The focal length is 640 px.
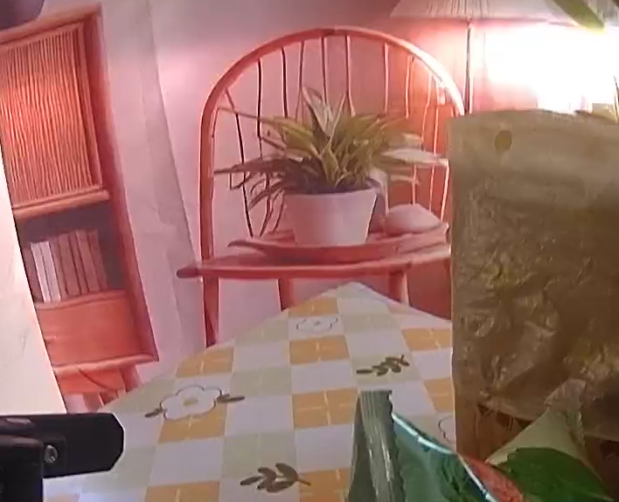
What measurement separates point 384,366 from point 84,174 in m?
0.64

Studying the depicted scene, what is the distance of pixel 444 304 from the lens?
105.5cm

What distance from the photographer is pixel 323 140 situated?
0.97 m

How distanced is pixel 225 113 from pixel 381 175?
0.840ft

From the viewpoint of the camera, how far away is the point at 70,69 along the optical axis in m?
0.94

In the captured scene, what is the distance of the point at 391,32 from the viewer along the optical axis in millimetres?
924

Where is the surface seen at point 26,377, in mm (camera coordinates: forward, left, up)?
(1433, 685, -267)

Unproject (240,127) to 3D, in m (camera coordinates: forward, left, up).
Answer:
(0.971, 0.107, 0.186)

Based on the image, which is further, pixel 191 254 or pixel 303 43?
pixel 191 254

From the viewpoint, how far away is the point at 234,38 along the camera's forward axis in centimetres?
92.8

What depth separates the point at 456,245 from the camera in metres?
0.30

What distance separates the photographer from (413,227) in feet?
3.33

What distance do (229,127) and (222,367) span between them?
0.47 metres

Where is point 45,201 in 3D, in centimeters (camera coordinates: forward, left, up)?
(99.7, 43.1, 9.3)

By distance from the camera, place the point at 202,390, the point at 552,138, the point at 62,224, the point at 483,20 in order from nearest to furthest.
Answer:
the point at 552,138 < the point at 202,390 < the point at 483,20 < the point at 62,224

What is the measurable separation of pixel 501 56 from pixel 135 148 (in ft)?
1.86

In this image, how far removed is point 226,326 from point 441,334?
531mm

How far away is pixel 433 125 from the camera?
968 mm

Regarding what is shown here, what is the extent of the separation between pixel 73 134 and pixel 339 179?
1.391ft

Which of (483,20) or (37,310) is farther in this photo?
(37,310)

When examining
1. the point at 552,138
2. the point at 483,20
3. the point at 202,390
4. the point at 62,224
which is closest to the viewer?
the point at 552,138

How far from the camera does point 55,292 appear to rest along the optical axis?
1.04 meters

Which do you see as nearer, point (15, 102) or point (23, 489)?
point (23, 489)
